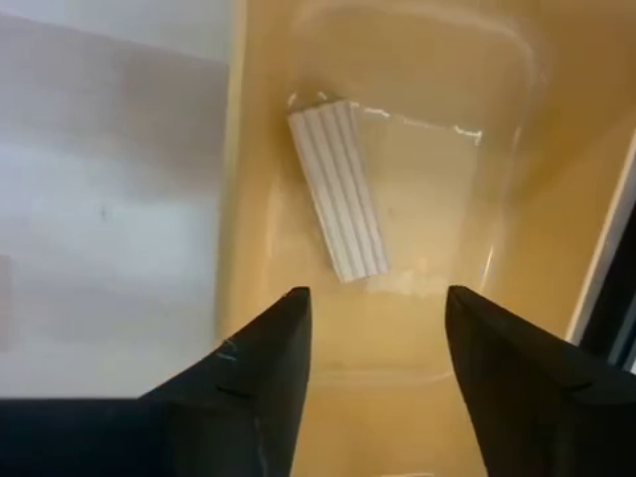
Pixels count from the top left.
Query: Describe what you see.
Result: A pale, grooved rectangular block lies in a yellow-orange container, with two dark gripper fingers reaching in from the bottom of the view.
Query: how far away is point [11, 383] from the camera in this shot
Result: 19.3 cm
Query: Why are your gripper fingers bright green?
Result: They aren't green; they're black.
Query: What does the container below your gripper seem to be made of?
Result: It seems to be made of smooth, shiny plastic.
Query: Calculate the distance from point [11, 383] to the plain wooden bar at pixel [338, 195].
Result: 16.2 cm
Query: Is the plain wooden bar at pixel [338, 195] nearer than 7.6 cm to the camera or not? Reply YES or NO.
Result: NO
